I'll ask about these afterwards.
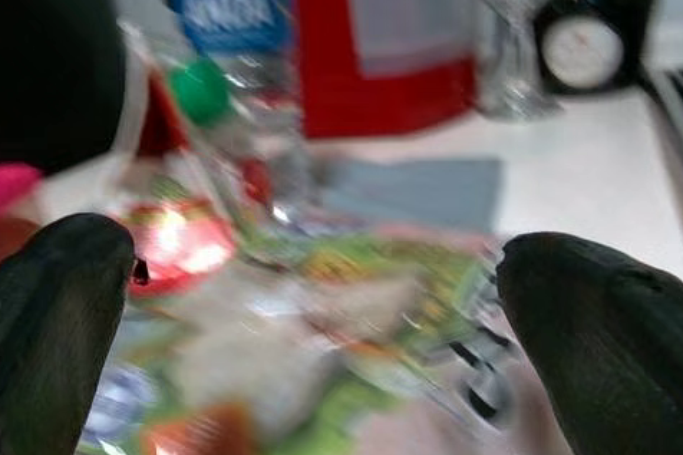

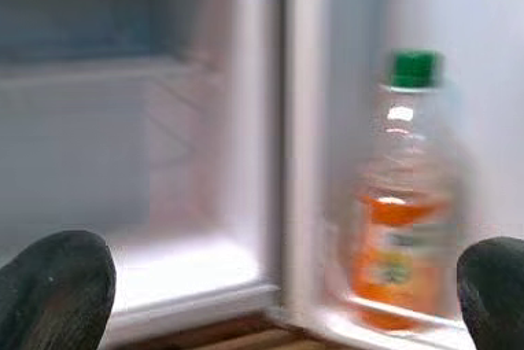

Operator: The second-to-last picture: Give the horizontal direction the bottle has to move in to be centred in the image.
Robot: left
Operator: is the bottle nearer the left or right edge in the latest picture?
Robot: right
